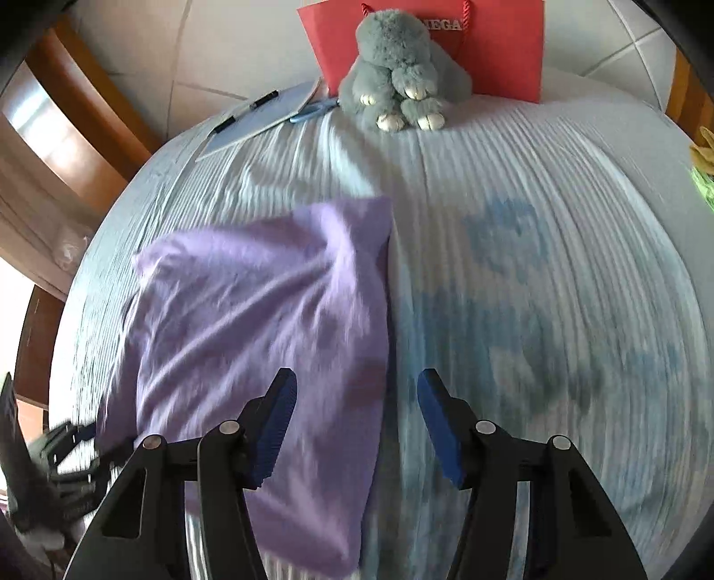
Of the grey plush toy near (397,85) and point (266,434), the camera is farther from the grey plush toy near (397,85).
Measured in 3D, the distance from the grey plush toy near (397,85) to point (249,141) is 8.4 inches.
Measured point to point, point (488,486) and point (514,404) are 3.3 inches apart.
Looking through the camera, point (141,177) is about 17.4 inches away.
Measured in 3D, the distance from point (553,205) to point (141,177) is 29.2 inches.
As far as I can tell, point (350,390) is 5.1 inches from the camera.
The depth of point (488,486) is 2.0 inches.
In this image, the depth of point (553,205) is roughly 6.2 inches.
